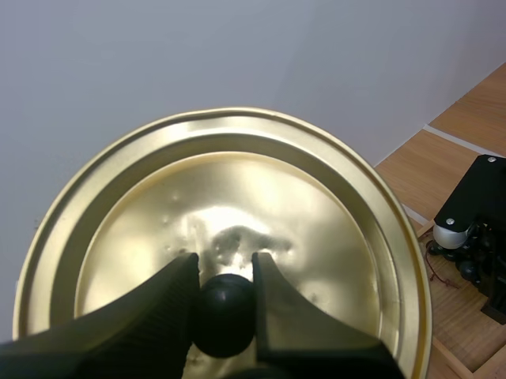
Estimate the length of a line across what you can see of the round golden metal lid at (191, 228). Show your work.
Physical size ≈ 16.0 cm
Opposite edges: (46, 214), (419, 251)
Size in the image = √((419 − 46)² + (251 − 214)²) = 375 px
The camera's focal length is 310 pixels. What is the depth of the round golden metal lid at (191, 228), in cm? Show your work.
Depth = focal length × physical size / size in the image = 310 × 16.0 / 375 = 13.2 cm
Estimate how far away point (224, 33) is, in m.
0.305
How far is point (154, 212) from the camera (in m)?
0.144
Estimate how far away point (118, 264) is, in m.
0.141
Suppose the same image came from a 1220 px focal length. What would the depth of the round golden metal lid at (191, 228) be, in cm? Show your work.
Depth = focal length × physical size / size in the image = 1220 × 16.0 / 375 = 52.1 cm
